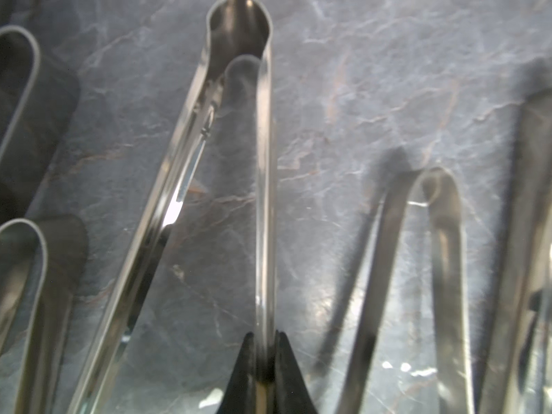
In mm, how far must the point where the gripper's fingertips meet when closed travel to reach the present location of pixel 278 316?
10

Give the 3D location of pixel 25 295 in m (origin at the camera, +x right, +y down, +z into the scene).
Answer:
(-0.098, 0.032, 0.085)

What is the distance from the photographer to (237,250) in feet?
0.310

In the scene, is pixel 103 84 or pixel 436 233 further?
pixel 436 233

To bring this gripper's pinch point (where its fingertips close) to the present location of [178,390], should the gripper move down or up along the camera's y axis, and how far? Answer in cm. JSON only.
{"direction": "down", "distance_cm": 2.2}

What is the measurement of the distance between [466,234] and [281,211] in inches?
3.31

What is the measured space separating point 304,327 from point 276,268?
2.8 cm

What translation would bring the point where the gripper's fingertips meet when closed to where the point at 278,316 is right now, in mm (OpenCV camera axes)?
(6, -8, 4)

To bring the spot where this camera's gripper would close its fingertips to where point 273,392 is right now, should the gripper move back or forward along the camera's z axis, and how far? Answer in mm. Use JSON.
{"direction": "back", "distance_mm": 18}

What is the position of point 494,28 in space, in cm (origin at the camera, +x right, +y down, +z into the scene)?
(9.0, -7.0, 10.2)

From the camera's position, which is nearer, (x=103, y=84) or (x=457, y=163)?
(x=103, y=84)

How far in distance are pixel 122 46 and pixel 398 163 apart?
11.7 cm

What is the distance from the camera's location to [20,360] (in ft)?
0.283

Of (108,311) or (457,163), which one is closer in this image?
(108,311)

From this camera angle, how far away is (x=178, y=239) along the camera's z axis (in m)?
0.091

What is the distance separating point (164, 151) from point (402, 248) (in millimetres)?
106

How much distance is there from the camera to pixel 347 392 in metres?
0.104

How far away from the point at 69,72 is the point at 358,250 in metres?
0.130

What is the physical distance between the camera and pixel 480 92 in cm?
10.3

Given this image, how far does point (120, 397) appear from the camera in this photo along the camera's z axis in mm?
93

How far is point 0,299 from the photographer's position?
0.264ft

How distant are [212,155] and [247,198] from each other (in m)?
0.021

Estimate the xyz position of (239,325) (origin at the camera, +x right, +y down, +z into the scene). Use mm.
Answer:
(-16, 47, 97)

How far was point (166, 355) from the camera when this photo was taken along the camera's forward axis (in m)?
0.094

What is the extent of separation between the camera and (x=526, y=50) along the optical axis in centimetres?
10.5
